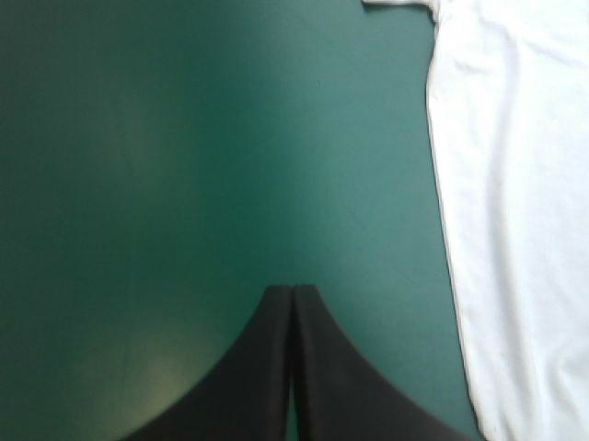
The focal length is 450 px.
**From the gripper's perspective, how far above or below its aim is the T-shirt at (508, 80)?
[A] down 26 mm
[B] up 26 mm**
B

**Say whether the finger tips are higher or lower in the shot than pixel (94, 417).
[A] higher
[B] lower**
A

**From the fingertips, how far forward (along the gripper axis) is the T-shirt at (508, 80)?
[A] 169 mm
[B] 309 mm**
B

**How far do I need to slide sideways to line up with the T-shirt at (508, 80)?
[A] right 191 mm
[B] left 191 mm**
A

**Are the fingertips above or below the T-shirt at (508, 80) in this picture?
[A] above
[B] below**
B

